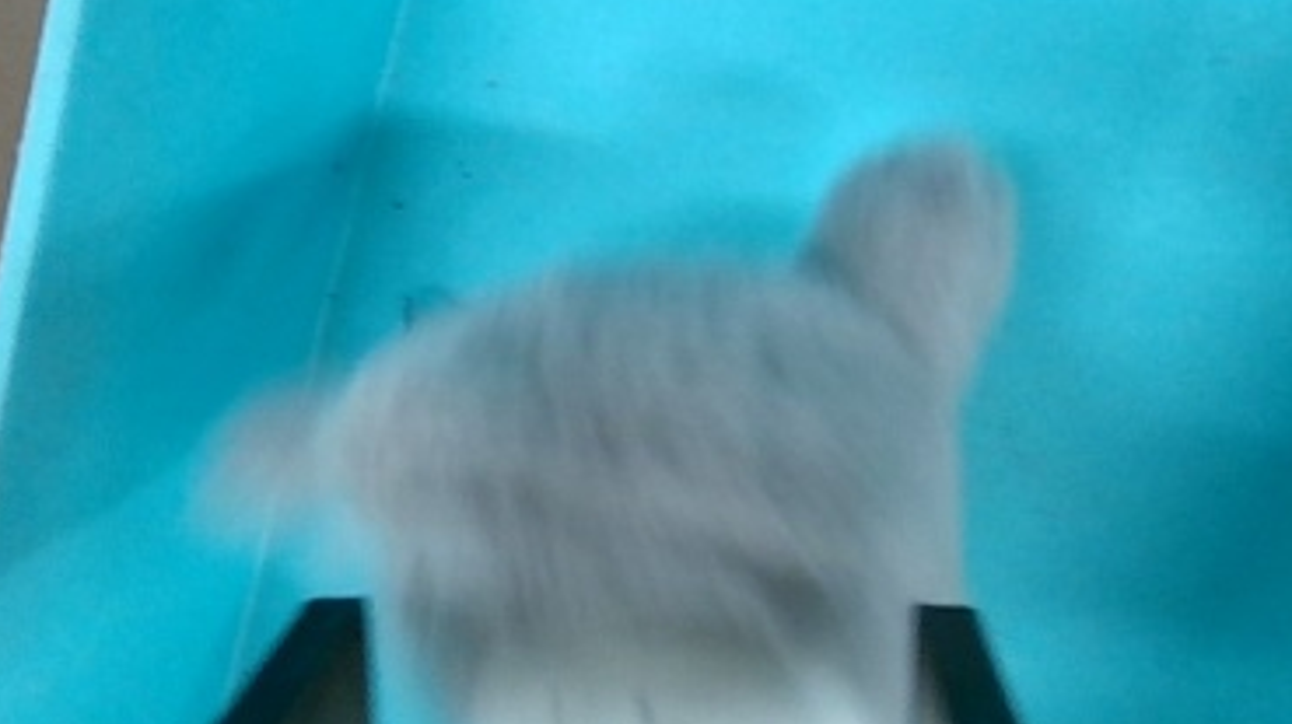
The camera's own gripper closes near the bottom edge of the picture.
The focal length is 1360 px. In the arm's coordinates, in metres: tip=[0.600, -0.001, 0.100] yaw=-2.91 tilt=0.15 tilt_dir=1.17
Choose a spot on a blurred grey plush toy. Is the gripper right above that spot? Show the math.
Blurred grey plush toy: pixel (638, 571)
Where the gripper would land: (639, 701)
Gap right in the image ≈ -0.001 m
Gap up in the image ≈ 0.015 m
Image right, in the arm's axes = (cos(yaw), sin(yaw)) = (cos(-2.91), sin(-2.91)) = (-0.973, -0.230)
Image up, in the arm's axes = (-sin(yaw), cos(yaw)) = (0.230, -0.973)
Move = gap right * image right + gap up * image up = -0.001 * (-0.973, -0.230) + 0.015 * (0.230, -0.973) = (0.004, -0.014) m
Goal = tip + move = (0.600, -0.001) + (0.004, -0.014) = (0.604, -0.015) m
Distance to move = sqrt(0.004^2 + (-0.014)^2) = 0.015 m
Lined up (within 0.02 m)? 0.015 < 0.02, so yes
